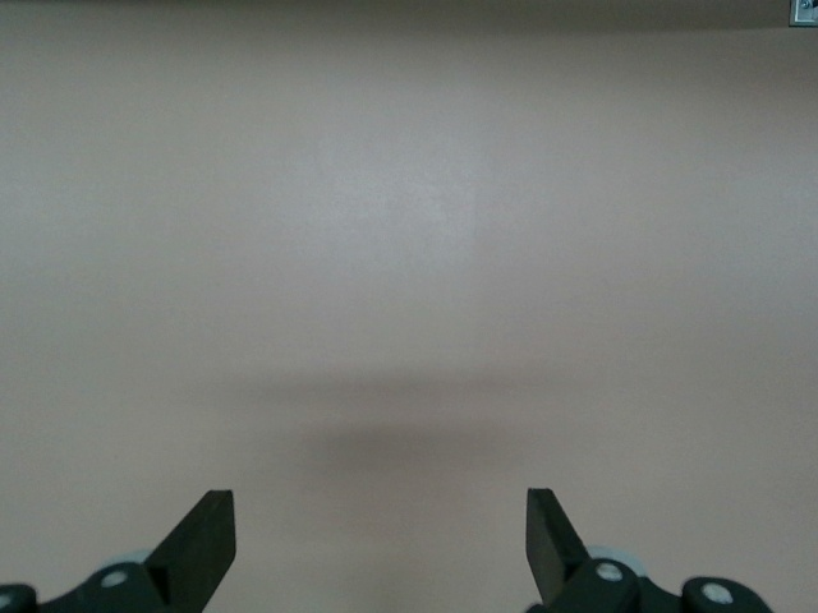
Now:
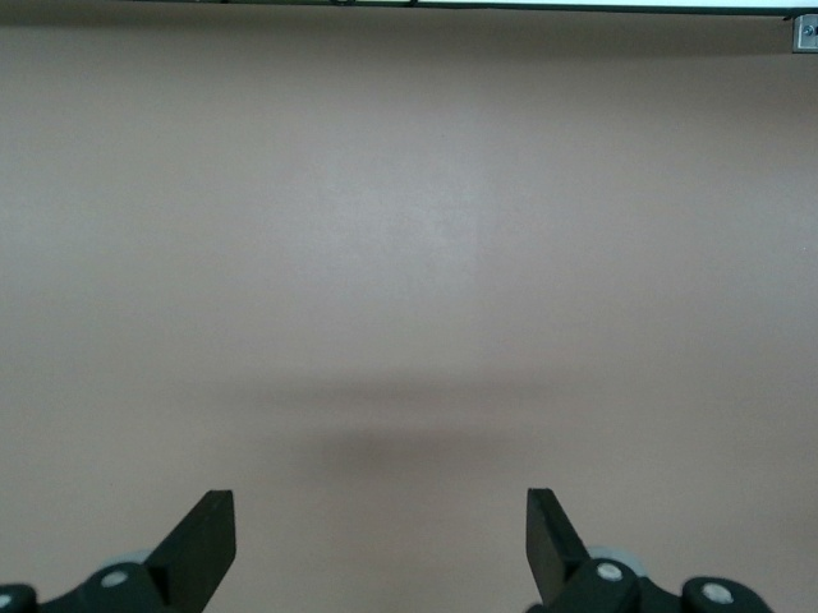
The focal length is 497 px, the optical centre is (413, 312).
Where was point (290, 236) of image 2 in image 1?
[289, 212]
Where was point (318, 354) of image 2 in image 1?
[318, 328]
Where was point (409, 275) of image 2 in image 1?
[407, 250]
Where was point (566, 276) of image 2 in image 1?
[563, 251]
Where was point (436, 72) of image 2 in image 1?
[433, 47]
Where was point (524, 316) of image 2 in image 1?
[521, 290]
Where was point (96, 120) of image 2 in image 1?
[95, 96]
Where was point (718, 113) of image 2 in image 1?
[715, 87]
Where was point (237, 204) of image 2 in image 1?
[236, 180]
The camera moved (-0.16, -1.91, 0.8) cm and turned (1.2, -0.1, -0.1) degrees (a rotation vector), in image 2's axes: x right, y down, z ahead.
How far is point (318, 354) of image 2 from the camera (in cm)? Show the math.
In image 1: (318, 328)
Lens distortion: small
With the camera's turn undone = (318, 328) rotated by (-1.2, 0.1, 0.1) degrees = (319, 338)
Parallax in y = 338 − 354 = -16 px
Pixels from centre = 338 − 312 = 26 px
Depth = (focal length × move down − pixels from centre × move ahead) ÷ parallax = (497 × (-1.91) − 26 × 0.8) ÷ (-16) = (-949.27 − 20.8) ÷ (-16) = -970.07 ÷ (-16) = 60.6 cm
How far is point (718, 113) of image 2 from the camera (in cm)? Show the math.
In image 1: (715, 87)
Lens distortion: small
With the camera's turn undone = (715, 87) rotated by (-1.2, 0.1, 0.1) degrees = (714, 100)
Parallax in y = 100 − 113 = -13 px
Pixels from centre = 100 − 312 = -212 px
Depth = (focal length × move down − pixels from centre × move ahead) ÷ parallax = (497 × (-1.91) − (-212) × 0.8) ÷ (-13) = (-949.27 − (-169.6)) ÷ (-13) = -779.67 ÷ (-13) = 60.0 cm
